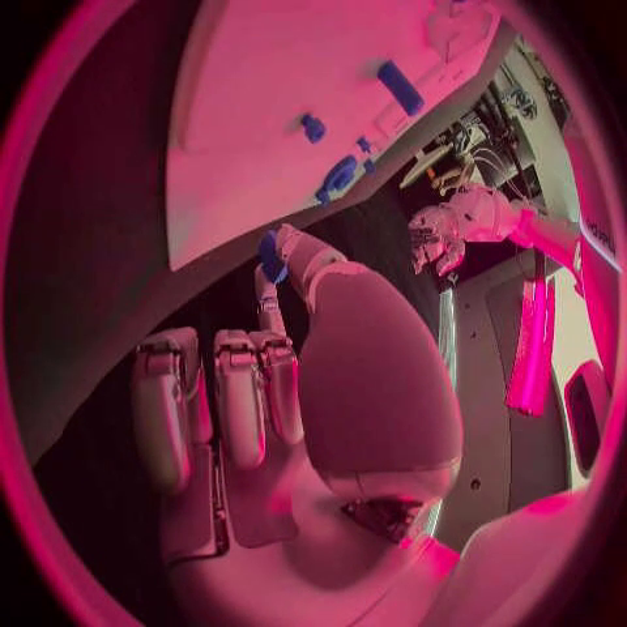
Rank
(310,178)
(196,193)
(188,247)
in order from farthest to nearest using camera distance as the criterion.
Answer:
(310,178) > (188,247) > (196,193)

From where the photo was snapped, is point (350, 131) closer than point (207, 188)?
No

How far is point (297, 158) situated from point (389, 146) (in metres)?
0.277

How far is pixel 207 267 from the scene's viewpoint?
0.700 ft

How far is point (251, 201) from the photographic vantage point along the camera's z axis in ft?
0.529

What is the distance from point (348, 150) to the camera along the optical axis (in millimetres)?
199

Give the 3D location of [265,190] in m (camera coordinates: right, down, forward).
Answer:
(-0.044, -0.101, 0.161)

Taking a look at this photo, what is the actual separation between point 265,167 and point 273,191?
0.151 feet

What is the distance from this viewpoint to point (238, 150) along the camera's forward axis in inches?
3.53

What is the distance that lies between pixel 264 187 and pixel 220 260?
0.118 m

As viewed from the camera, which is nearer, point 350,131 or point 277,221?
point 350,131

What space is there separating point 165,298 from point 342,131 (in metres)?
0.258

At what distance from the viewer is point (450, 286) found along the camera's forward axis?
6.925 ft

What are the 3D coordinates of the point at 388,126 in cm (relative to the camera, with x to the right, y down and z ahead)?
(11.1, -20.9, 17.7)

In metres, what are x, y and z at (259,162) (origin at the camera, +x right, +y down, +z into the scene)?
(-0.039, -0.096, 0.117)

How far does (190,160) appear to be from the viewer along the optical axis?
71 mm

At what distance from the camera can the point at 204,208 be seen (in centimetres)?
11.6

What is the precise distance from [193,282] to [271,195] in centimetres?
14.4

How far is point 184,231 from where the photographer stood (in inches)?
4.62

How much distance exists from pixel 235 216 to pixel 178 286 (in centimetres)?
10.7

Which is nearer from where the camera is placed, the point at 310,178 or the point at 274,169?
the point at 274,169

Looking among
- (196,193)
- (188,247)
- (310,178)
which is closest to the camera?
(196,193)

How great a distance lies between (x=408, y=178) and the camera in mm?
1305
